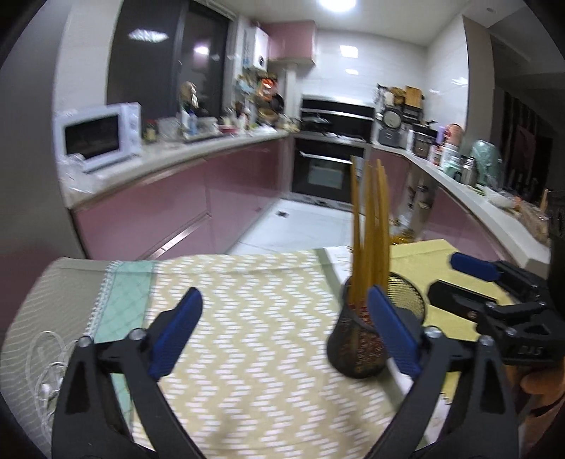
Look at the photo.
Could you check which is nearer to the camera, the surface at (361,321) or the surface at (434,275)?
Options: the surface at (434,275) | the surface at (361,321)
the surface at (361,321)

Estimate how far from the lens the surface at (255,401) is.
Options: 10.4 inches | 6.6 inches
6.6 inches

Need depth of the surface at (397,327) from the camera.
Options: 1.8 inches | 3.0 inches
3.0 inches

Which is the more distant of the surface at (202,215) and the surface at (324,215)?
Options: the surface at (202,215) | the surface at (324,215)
the surface at (324,215)

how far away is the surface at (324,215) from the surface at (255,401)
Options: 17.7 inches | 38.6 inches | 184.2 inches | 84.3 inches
84.3 inches

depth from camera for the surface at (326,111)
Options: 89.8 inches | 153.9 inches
89.8 inches

